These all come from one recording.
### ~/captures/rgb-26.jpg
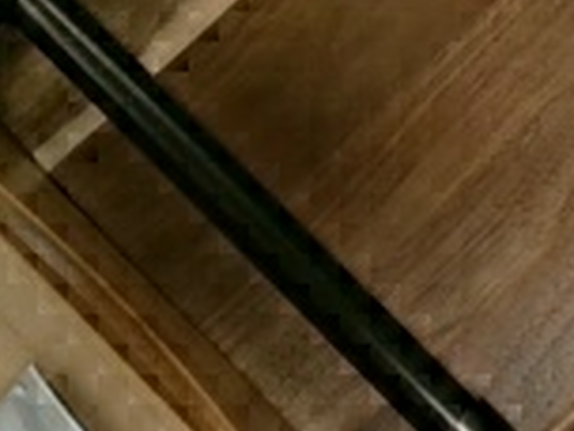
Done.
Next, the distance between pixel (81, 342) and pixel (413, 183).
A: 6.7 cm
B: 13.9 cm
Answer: B
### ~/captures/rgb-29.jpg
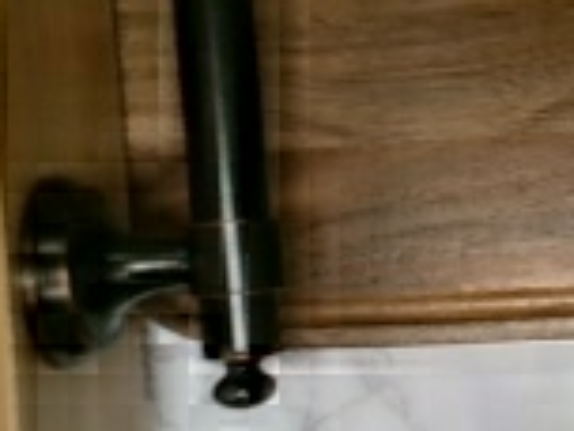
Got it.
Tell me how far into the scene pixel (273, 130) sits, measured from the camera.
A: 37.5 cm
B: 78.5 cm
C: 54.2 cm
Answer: A
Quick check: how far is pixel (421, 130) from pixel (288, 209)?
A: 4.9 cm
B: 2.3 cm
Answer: A
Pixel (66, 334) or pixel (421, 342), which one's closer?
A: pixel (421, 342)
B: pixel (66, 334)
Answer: B
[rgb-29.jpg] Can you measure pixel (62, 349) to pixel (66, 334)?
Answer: 0.5 cm
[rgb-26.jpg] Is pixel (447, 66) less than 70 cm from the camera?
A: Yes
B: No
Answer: A
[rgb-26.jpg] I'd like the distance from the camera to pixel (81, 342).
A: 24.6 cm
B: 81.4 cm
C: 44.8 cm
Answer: C
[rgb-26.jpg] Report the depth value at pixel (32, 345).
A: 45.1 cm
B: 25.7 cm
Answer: A
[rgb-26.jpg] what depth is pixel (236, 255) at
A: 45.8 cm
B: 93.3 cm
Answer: A
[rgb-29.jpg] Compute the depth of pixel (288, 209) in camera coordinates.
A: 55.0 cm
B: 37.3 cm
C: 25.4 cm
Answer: B
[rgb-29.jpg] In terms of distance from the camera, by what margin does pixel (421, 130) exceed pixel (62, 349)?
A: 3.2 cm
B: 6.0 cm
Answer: B
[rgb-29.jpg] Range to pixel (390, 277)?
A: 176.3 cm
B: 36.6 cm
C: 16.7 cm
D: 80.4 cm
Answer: B
